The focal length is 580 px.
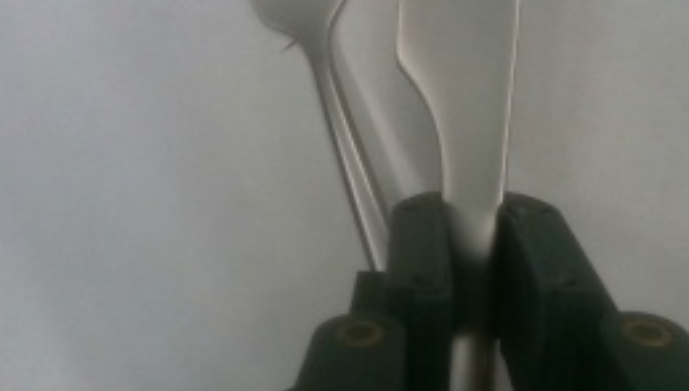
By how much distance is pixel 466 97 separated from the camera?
0.294ft

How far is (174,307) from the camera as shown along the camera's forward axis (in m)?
0.13

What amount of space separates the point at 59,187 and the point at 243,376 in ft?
0.20

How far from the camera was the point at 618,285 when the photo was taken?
11.3 centimetres

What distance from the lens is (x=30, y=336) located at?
0.14 meters

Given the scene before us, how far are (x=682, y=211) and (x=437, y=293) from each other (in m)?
0.07

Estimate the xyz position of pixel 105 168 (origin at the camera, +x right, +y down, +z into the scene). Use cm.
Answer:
(-5.4, -0.6, 13.9)

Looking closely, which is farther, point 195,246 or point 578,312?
point 195,246

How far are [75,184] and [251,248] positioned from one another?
0.145 feet

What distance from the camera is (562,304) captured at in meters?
0.06

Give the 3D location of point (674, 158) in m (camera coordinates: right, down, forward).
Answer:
(0.068, -0.008, 0.112)

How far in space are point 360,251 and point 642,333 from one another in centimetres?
7.1

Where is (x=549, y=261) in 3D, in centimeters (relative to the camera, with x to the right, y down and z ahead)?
(2.6, 0.8, 6.9)

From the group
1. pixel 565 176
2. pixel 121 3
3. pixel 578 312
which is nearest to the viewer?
pixel 578 312

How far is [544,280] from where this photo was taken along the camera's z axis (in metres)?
0.07

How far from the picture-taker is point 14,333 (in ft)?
0.46

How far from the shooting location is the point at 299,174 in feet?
0.42

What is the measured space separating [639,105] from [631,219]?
2.4 centimetres

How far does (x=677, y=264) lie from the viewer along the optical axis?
0.362ft

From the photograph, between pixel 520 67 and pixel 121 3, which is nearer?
pixel 520 67

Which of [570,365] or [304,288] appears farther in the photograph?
[304,288]

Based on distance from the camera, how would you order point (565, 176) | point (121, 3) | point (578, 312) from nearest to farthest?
point (578, 312), point (565, 176), point (121, 3)

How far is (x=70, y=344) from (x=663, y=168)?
0.14m
